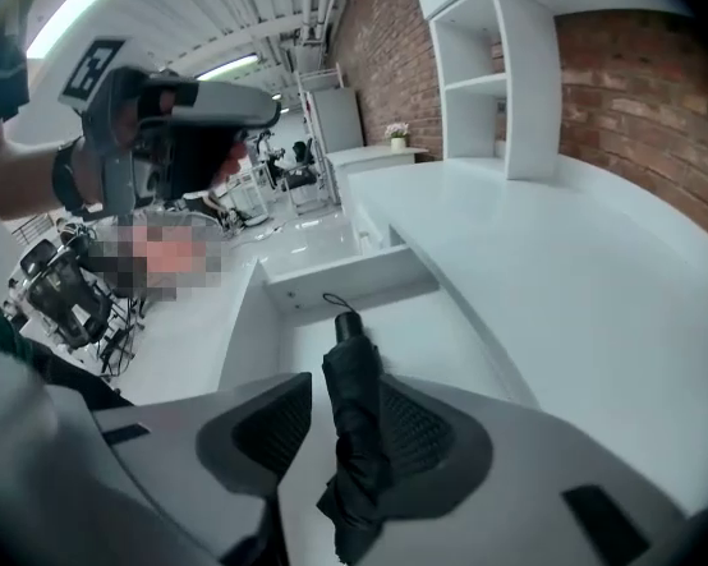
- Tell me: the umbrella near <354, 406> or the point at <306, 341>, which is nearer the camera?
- The umbrella near <354, 406> is nearer.
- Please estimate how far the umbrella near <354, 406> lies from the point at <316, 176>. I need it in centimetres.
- They're about 267.4cm apart.
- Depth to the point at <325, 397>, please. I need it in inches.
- Roughly 8.2in.
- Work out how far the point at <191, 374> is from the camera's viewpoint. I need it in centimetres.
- Maybe 26.7cm.
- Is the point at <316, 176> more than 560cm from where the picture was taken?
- No.
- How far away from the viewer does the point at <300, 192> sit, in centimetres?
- Close to 303.4cm.
